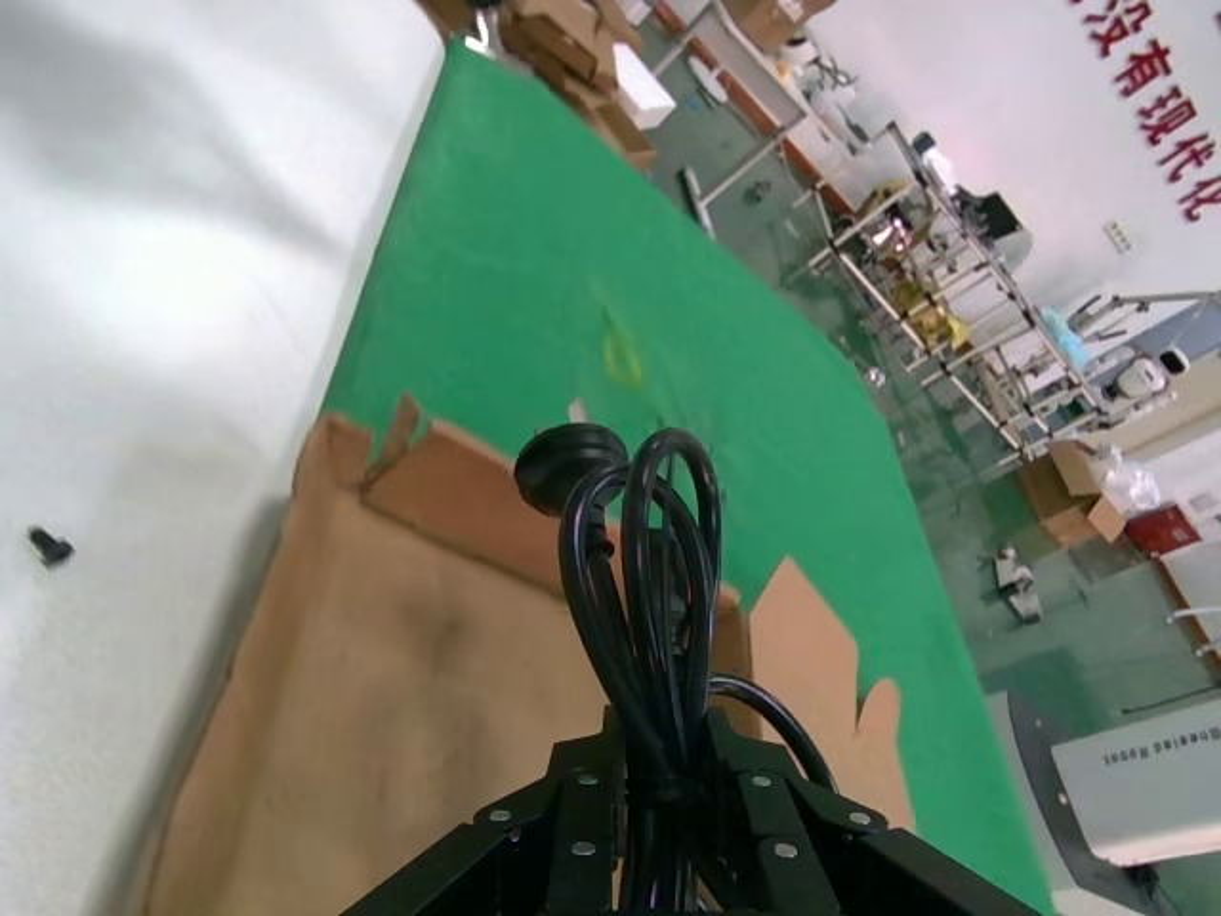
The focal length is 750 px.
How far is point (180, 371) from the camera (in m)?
0.277
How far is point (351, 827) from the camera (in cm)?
23.1
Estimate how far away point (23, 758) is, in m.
0.190
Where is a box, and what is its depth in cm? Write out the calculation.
Pixel: (1075, 514)
Endpoints: (1044, 456), (1091, 536)
Apparent span = √((1091 − 1044)² + (536 − 456)²) = 93 px
Actual span ≈ 59.4 cm
Distance from the camera = focal length × actual span / apparent span = 750 × 59.4 / 93 = 479.0 cm
